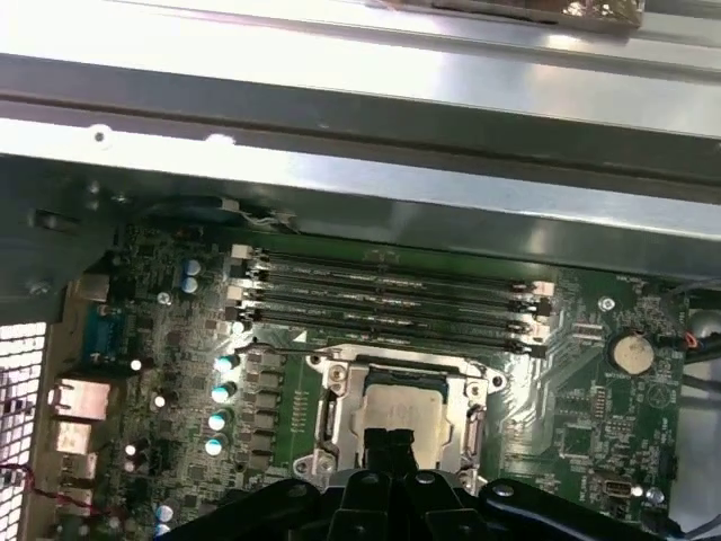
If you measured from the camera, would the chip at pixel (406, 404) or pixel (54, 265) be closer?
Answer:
pixel (54, 265)
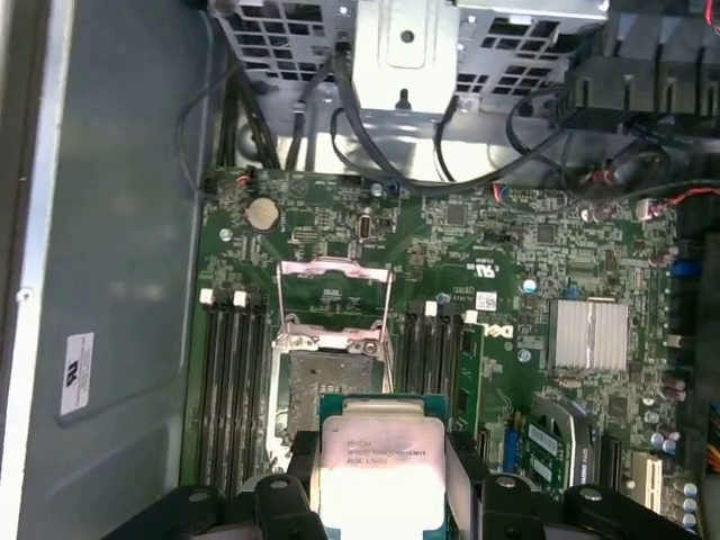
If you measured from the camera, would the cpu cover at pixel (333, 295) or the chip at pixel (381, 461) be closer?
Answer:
the chip
